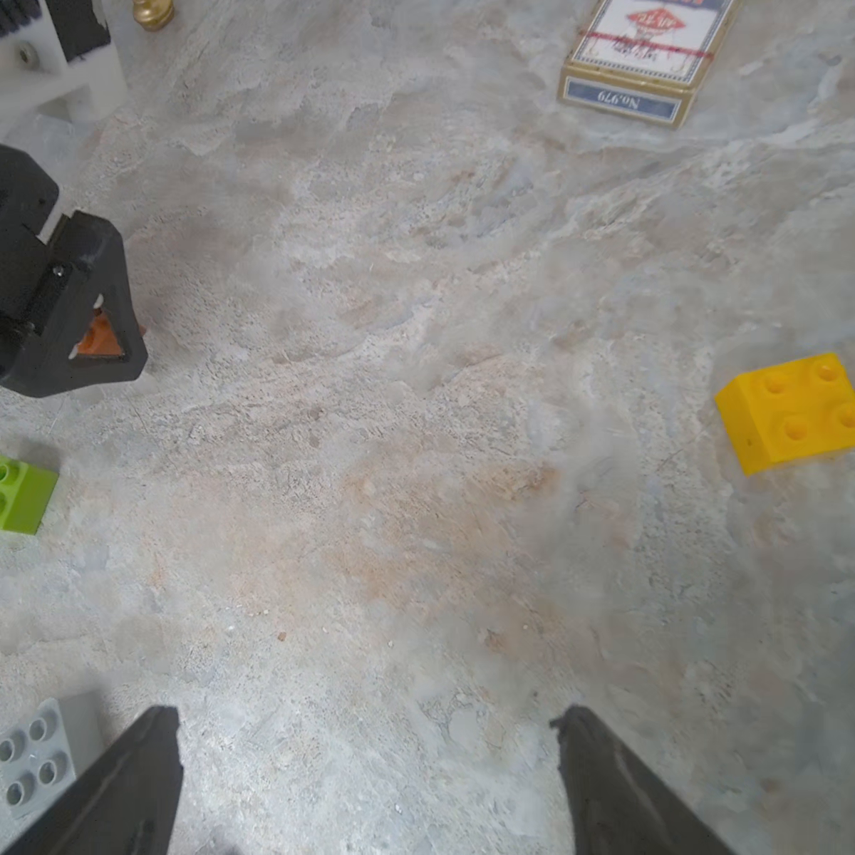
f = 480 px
[INFO] gripper tip distance to the yellow square plastic brick at 791,407: 17.9 cm
[INFO] remaining TCP advance to the green brick at 7,494: 14.2 cm
[INFO] lateral correction for the green brick at 7,494: 17.9 cm to the left
